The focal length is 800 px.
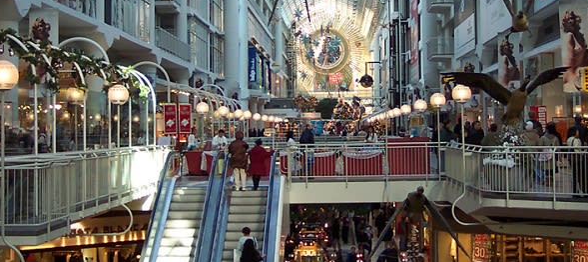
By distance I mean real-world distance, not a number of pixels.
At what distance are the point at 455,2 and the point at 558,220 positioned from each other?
89.4ft

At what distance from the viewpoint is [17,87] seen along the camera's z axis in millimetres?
21041

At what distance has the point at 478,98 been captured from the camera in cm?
3552

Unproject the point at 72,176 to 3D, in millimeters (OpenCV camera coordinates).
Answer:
(-3589, 736, 13044)

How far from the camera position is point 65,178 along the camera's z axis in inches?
499

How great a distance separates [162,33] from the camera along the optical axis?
118 ft

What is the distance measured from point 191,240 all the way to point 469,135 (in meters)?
7.45

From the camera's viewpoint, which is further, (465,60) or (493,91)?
(465,60)

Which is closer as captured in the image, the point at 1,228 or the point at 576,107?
the point at 1,228

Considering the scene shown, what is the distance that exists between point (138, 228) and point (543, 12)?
539 inches

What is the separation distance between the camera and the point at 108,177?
15192mm

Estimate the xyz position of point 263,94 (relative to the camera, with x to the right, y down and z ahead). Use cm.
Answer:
(-285, -336, 7423)

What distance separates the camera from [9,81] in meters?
10.5

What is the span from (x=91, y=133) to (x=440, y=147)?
36.8 ft

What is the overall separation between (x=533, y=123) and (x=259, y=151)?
600 cm

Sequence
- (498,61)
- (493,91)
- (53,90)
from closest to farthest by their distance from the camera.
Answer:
1. (53,90)
2. (493,91)
3. (498,61)

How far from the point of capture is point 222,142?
2528 cm

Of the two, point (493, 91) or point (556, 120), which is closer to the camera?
point (493, 91)

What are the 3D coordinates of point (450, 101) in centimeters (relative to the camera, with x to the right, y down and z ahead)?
(747, -140, 3830)

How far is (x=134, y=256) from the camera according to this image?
23.7m

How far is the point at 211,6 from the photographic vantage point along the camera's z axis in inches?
2075

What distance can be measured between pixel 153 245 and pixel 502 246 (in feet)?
32.0

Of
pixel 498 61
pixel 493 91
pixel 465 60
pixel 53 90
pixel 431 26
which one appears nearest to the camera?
pixel 53 90
